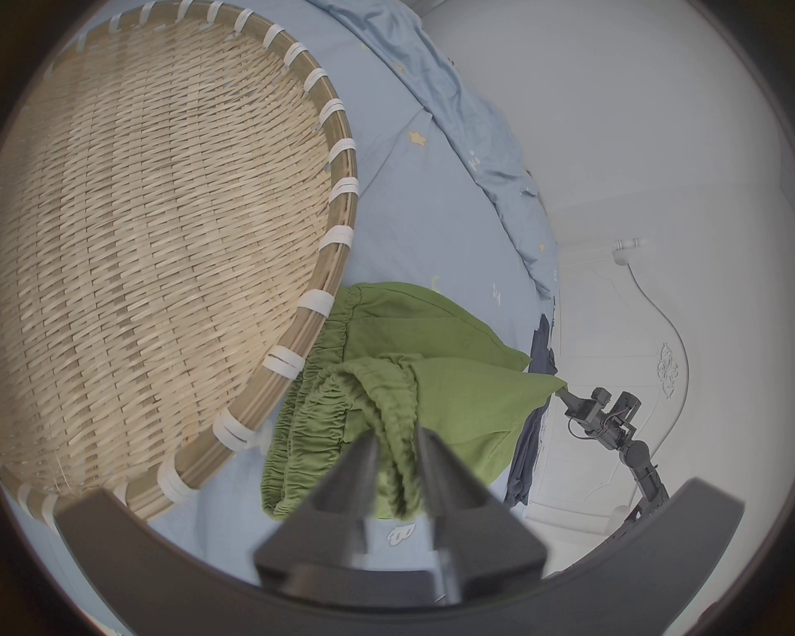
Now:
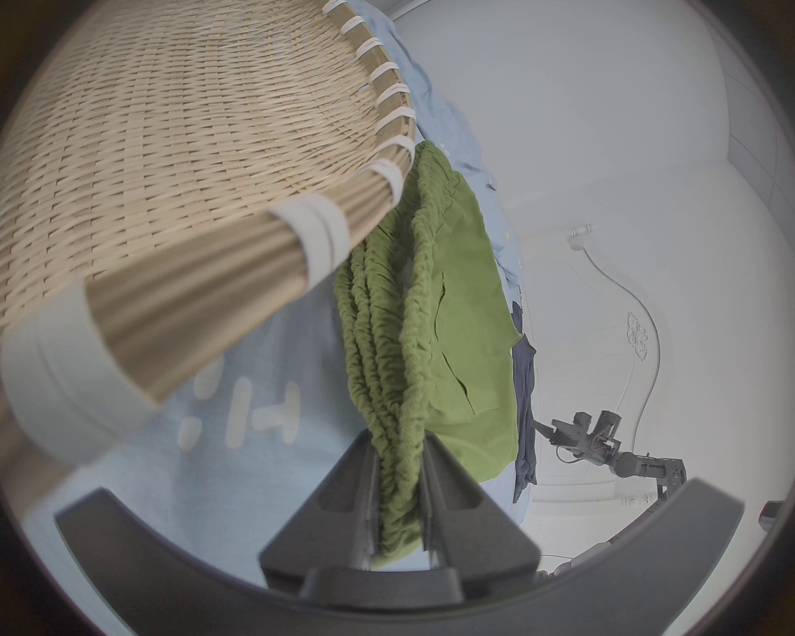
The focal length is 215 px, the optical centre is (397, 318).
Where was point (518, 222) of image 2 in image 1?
[563, 226]
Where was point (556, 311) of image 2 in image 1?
[588, 329]
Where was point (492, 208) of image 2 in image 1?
[526, 219]
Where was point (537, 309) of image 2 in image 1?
[570, 324]
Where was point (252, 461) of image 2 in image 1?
[241, 466]
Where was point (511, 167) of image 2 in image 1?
[560, 166]
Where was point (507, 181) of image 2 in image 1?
[555, 181]
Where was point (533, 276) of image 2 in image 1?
[571, 288]
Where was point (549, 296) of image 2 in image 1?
[584, 312]
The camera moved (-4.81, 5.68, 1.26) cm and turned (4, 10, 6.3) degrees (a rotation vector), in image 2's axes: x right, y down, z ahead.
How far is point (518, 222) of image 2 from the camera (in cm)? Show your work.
Match in image 1: (563, 226)
Lens distortion: too large to triangulate
Depth by eye ~ 140.4 cm
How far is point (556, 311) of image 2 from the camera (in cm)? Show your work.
Match in image 1: (588, 329)
Lens distortion: too large to triangulate
Depth by eye ~ 93.7 cm
